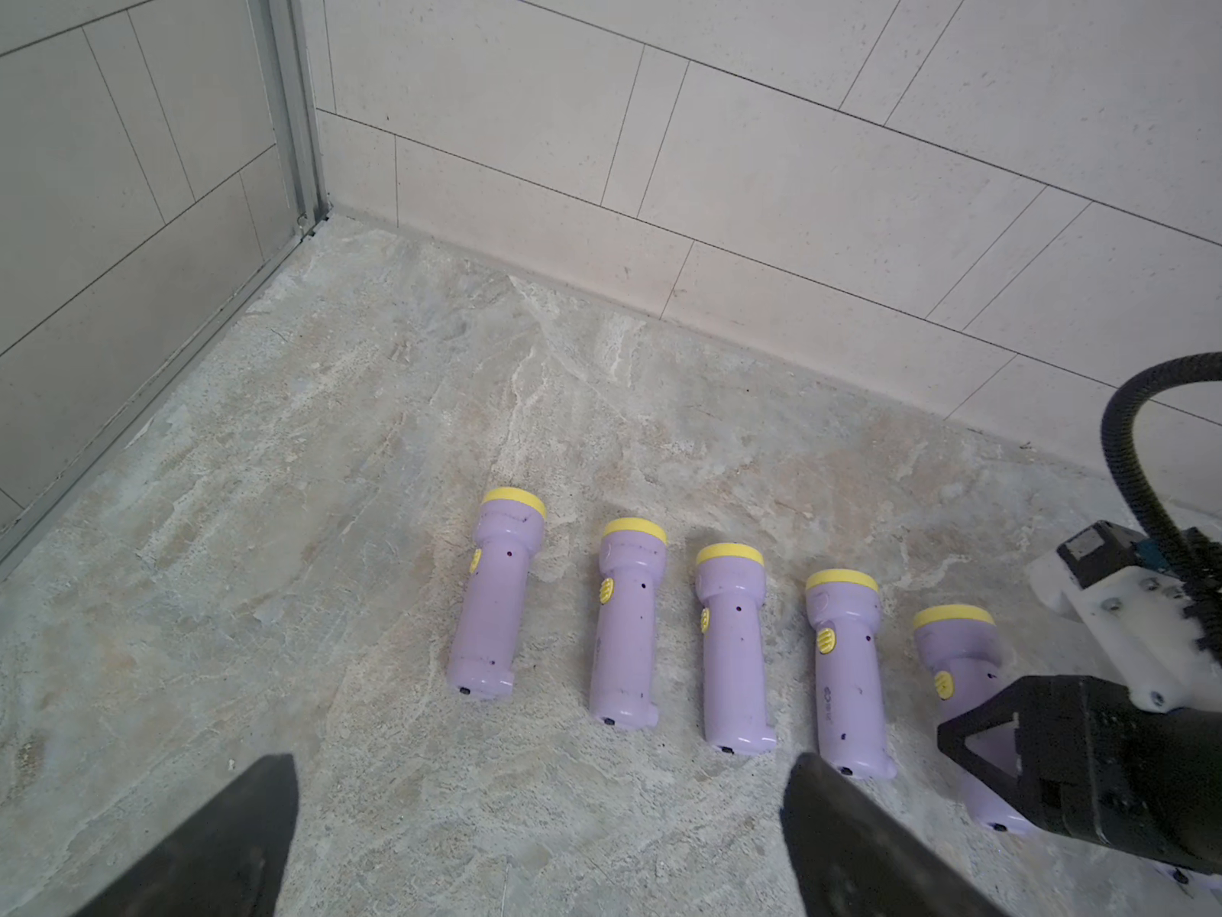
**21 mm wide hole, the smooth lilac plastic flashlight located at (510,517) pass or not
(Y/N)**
N.

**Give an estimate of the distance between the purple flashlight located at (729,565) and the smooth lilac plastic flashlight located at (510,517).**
148 mm.

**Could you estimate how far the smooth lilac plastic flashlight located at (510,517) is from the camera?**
326 mm.

